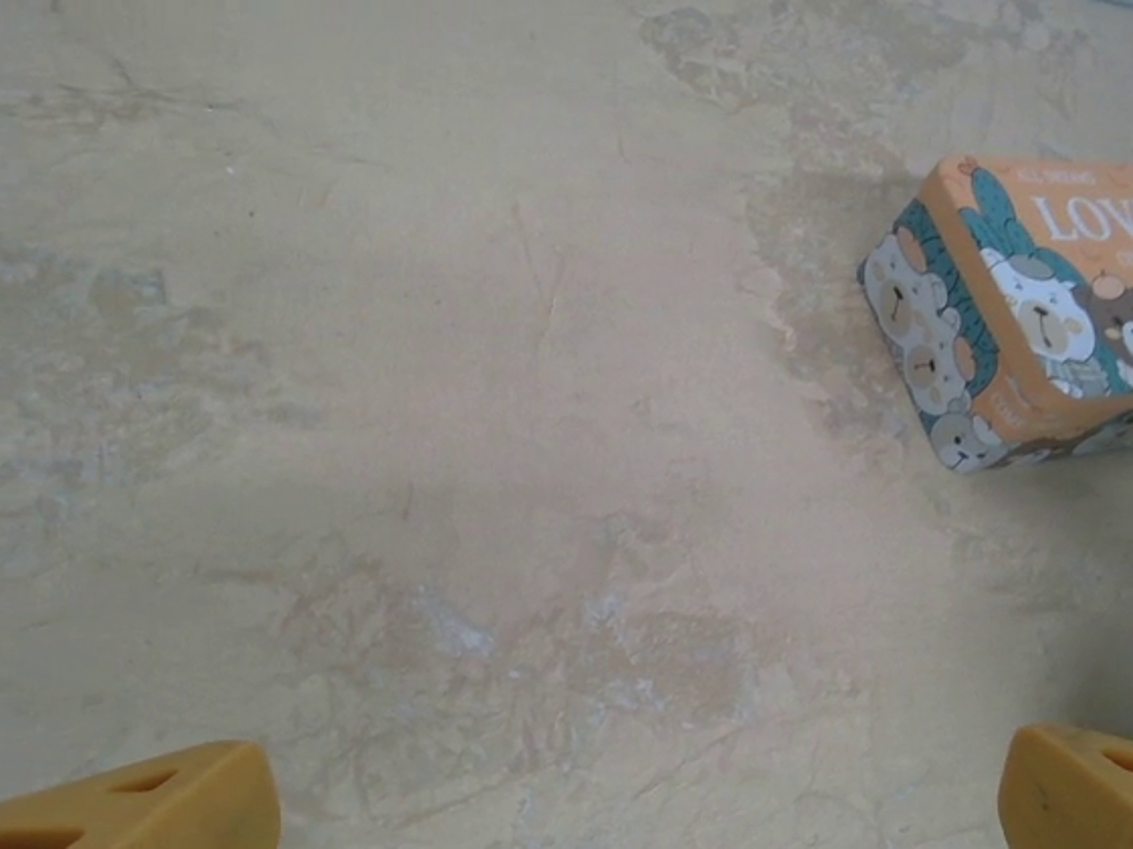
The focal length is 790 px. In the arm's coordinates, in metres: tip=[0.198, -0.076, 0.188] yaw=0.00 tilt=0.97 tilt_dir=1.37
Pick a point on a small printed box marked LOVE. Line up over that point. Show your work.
Small printed box marked LOVE: at (1077, 304)
Where the gripper would land: (466, 841)
Gap right in the image: about 0.229 m
Gap up in the image: about 0.210 m
Image right, in the arm's axes = (cos(yaw), sin(yaw)) = (cos(0.00), sin(0.00)) = (1.000, 0.000)
Image up, in the arm's axes = (-sin(yaw), cos(yaw)) = (0.000, 1.000)
Move = gap right * image right + gap up * image up = 0.229 * (1.000, 0.000) + 0.210 * (0.000, 1.000) = (0.229, 0.210) m
Goal = tip + move = (0.198, -0.076) + (0.229, 0.210) = (0.427, 0.134) m
Distance to move = sqrt(0.229^2 + 0.210^2) = 0.311 m
Lined up already (within 0.02 m)? 0.311 >= 0.02, so no
